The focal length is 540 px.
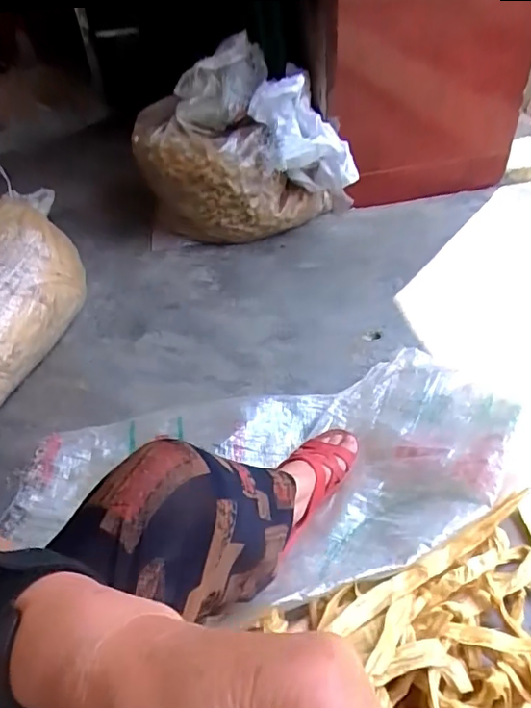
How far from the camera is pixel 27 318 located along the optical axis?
0.97 meters

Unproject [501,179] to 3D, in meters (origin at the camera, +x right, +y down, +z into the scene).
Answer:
(0.718, -0.531, 1.634)

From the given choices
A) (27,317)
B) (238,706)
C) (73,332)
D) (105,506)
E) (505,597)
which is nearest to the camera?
(238,706)

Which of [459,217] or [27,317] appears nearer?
[27,317]

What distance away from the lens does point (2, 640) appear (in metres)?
0.20

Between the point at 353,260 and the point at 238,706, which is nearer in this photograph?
the point at 238,706

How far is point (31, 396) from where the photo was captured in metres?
1.01

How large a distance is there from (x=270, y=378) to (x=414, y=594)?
0.47 m

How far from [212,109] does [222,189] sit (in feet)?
0.77

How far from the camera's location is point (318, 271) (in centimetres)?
127.2

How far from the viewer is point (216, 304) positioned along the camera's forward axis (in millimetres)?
1175

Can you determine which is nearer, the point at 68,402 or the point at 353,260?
the point at 68,402

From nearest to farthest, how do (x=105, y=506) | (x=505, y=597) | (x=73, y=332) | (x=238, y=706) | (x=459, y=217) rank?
(x=238, y=706)
(x=105, y=506)
(x=505, y=597)
(x=73, y=332)
(x=459, y=217)

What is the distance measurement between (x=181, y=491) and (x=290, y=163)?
0.99 meters

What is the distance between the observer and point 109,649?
17.1 cm

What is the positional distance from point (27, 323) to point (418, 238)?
91.1 centimetres

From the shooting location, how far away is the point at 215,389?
0.99 meters

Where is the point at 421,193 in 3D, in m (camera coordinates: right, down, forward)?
(0.461, -0.472, 1.584)

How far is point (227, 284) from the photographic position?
129.7cm

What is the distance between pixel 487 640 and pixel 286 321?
0.71 meters

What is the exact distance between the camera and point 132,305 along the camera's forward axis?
118.5cm

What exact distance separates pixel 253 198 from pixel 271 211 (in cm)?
5.4

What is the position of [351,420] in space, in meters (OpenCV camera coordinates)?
(0.141, 0.110, 0.882)
